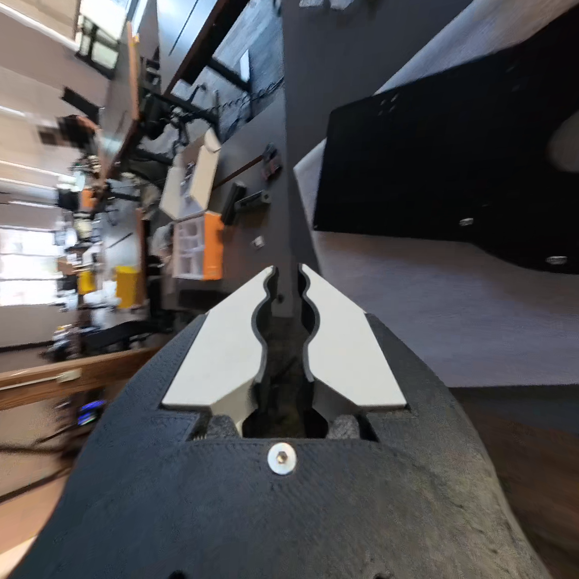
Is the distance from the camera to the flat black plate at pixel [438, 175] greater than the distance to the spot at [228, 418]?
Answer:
yes
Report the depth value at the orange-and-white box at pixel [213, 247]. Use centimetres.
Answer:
Close to 107.4 cm.
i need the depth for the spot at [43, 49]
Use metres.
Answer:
About 3.185 m.
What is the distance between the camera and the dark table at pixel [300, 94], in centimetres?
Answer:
Estimated at 30.8 cm.
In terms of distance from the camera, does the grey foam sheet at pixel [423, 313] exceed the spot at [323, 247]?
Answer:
no
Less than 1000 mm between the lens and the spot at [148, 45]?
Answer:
no
